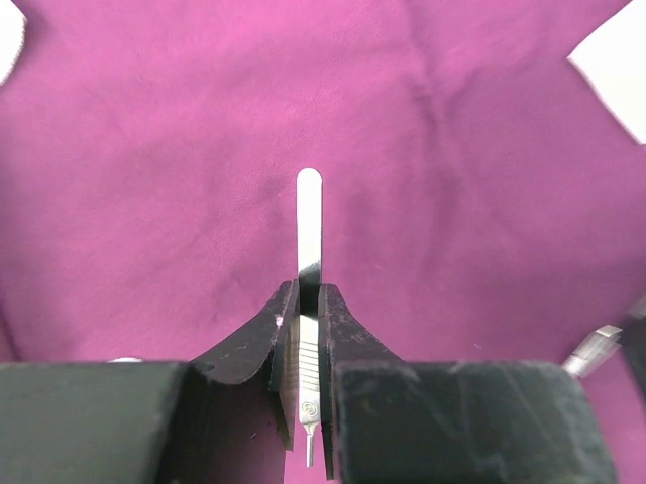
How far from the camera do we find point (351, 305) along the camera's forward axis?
195 millimetres

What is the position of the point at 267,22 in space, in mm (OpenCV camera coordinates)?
(-24, -94, 163)

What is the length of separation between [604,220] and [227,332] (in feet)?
0.63

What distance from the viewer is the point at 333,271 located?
7.51 inches

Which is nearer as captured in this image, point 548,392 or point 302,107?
point 548,392

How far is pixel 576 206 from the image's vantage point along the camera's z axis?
7.38 inches

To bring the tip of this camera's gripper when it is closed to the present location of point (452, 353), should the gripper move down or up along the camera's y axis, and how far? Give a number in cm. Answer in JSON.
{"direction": "down", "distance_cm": 3.9}

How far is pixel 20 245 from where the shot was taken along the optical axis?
182 millimetres

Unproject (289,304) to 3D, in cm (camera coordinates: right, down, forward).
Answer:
(-1.1, 1.7, 12.1)

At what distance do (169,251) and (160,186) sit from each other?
0.03m

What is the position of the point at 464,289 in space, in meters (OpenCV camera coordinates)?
(0.069, 0.021, 0.196)

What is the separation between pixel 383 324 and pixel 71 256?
153 mm

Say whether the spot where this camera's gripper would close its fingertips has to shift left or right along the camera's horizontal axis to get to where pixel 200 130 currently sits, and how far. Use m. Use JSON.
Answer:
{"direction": "left", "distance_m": 0.049}

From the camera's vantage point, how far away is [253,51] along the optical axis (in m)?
0.17

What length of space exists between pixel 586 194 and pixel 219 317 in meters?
0.19

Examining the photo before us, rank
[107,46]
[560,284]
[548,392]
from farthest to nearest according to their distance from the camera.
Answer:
1. [560,284]
2. [107,46]
3. [548,392]

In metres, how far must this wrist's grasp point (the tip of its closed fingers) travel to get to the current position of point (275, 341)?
0.06

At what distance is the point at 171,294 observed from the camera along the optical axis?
190 millimetres

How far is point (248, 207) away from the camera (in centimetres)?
18.2

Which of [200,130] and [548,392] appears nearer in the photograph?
[548,392]

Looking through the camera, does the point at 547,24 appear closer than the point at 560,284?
Yes

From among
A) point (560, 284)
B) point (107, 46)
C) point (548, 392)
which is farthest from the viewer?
point (560, 284)

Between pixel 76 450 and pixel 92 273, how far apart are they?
0.18 m

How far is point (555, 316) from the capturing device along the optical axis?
20.1cm

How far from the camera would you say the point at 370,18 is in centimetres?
16.4

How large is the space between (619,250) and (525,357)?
71 mm

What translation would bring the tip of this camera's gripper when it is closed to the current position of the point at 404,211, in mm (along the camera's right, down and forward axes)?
(42, -33, 35)
